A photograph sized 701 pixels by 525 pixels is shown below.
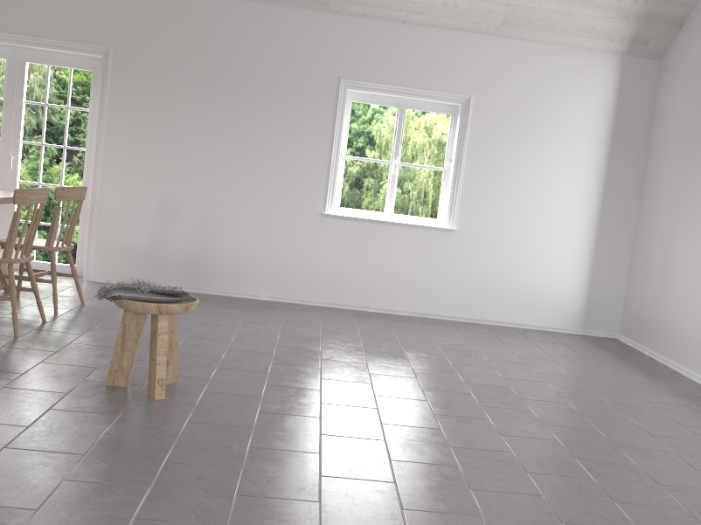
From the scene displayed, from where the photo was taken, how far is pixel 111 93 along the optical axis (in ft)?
22.7

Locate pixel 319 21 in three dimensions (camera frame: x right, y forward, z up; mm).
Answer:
(-275, 6926, 2151)

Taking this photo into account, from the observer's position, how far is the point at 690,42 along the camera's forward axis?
6.52 meters

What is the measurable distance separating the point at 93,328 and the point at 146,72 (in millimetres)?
2723

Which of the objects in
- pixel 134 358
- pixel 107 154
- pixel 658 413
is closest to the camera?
pixel 134 358

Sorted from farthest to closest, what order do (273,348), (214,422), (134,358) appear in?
1. (273,348)
2. (134,358)
3. (214,422)

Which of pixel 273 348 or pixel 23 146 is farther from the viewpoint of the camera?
pixel 23 146

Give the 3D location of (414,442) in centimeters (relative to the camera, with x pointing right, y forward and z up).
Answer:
(30, 362, -84)

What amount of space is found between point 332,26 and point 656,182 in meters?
3.23

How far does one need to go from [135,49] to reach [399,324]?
132 inches

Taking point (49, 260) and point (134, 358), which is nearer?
point (134, 358)

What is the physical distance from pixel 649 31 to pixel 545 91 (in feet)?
3.36

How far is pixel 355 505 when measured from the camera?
9.34 ft

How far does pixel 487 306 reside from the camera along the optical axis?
7258 mm

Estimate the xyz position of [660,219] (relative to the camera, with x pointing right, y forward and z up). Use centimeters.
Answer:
(272, 671, 38)

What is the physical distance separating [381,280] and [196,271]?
1696 mm

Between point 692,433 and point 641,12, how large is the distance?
393 centimetres

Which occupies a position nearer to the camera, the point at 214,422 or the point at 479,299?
the point at 214,422

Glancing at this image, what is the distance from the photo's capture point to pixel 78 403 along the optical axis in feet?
12.0

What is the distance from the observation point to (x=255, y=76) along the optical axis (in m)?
6.96

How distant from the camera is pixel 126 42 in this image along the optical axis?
22.6 ft

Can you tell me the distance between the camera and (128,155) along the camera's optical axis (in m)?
6.99

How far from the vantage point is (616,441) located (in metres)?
4.00
